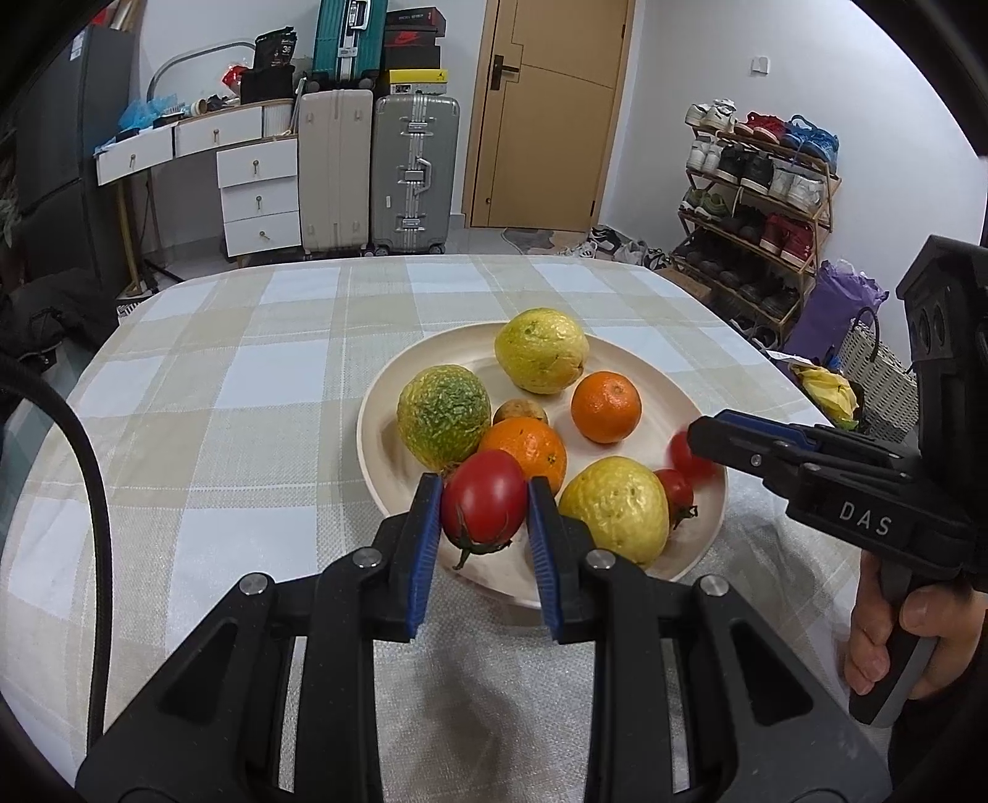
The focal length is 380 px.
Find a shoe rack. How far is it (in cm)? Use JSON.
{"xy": [783, 207], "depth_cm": 92.7}
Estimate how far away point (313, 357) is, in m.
0.25
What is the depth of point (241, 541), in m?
0.14
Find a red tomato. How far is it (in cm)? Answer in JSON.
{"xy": [485, 497], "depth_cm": 10.7}
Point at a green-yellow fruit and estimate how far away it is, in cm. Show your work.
Position in the image: (543, 346)
Edges: (509, 376), (578, 324)
Span in the image = √((578 - 509)² + (376 - 324)²) = 86 px
Real span ≈ 5.1 cm
Depth = focal length × real span / span in the image = 380 × 5.1 / 86 = 22.5 cm
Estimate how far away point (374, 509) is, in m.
0.17
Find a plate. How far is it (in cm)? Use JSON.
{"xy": [506, 572], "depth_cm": 14.5}
